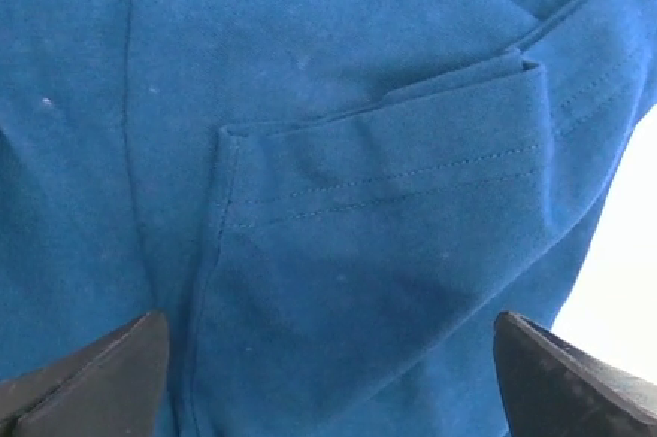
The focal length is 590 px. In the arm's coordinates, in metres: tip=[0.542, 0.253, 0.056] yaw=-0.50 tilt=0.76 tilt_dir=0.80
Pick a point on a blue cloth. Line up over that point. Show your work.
Blue cloth: pixel (317, 124)
Spot straight below the gripper: (306, 303)
Gap right in the picture ≈ 0.003 m
Gap up in the picture ≈ 0.052 m
Picture right, in the arm's axes = (cos(yaw), sin(yaw)) = (cos(-0.50), sin(-0.50)) = (0.878, -0.479)
Picture up, in the arm's axes = (-sin(yaw), cos(yaw)) = (0.479, 0.878)
Move = gap right · picture right + gap up · picture up = 0.003 · (0.878, -0.479) + 0.052 · (0.479, 0.878) = (0.028, 0.044) m
Goal = tip + move = (0.542, 0.253) + (0.028, 0.044) = (0.570, 0.297) m
Length of the move = √(0.028² + 0.044²) = 0.052 m
Already lined up (within 0.02 m)? 0.052 ≥ 0.02, so no
